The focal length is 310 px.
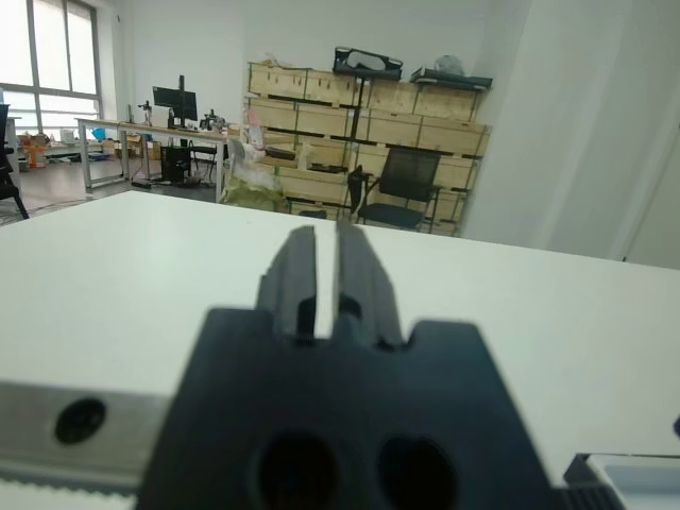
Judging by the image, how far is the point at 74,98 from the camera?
4.256 metres

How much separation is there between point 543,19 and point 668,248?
178.9 centimetres

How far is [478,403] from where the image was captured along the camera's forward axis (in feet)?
0.160

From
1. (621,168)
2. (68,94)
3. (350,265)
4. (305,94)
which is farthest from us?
(68,94)

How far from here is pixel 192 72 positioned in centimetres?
406.6

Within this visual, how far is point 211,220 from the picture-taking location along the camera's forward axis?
0.592 metres

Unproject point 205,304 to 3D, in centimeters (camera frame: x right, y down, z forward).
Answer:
(-12.2, 4.9, 32.2)

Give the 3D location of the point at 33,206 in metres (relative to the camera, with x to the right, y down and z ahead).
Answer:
(-2.618, -0.454, 2.772)

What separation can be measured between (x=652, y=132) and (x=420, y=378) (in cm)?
318.9

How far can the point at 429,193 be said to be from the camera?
101.40 inches

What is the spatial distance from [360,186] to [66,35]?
4.576 metres

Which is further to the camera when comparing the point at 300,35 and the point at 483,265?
the point at 300,35

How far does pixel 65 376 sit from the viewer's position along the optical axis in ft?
0.689

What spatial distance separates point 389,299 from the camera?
0.077 m

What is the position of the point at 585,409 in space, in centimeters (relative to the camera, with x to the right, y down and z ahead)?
(20.6, 12.0, 24.2)

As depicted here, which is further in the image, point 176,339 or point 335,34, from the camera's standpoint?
point 335,34

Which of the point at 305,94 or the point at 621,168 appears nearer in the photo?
the point at 621,168

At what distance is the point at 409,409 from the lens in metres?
0.047

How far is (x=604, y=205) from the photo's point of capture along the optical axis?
231.1 centimetres

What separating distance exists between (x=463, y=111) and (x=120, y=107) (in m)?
4.553

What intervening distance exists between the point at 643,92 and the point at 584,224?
0.948 metres

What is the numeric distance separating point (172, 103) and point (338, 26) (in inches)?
74.68

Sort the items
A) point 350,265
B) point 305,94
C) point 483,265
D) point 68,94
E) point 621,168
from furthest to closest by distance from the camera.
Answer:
point 68,94, point 305,94, point 621,168, point 483,265, point 350,265
